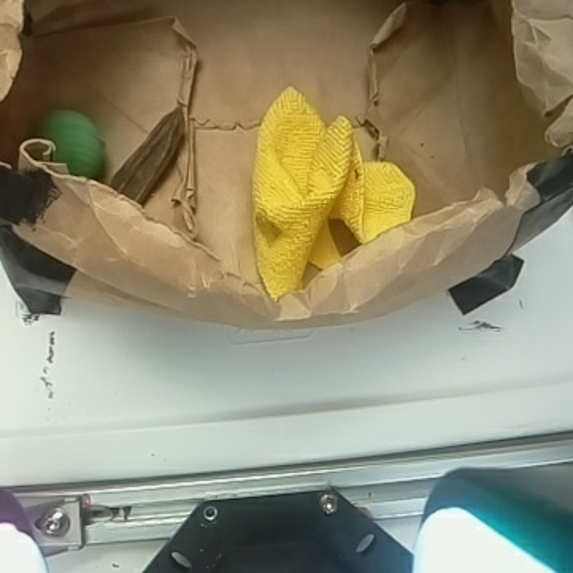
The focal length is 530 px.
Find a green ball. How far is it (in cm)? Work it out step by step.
Location: (73, 135)
Edges: (53, 112), (98, 176)
Size in pixels = √((98 − 53)² + (176 − 112)²) = 78 px
Real size ≈ 3.8 cm
Distance from the camera = focal length × real size ÷ size in pixels = 530 × 3.8 ÷ 78 = 25.8 cm
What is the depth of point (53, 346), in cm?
28.3
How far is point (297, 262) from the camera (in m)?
0.26
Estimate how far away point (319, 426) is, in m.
0.28
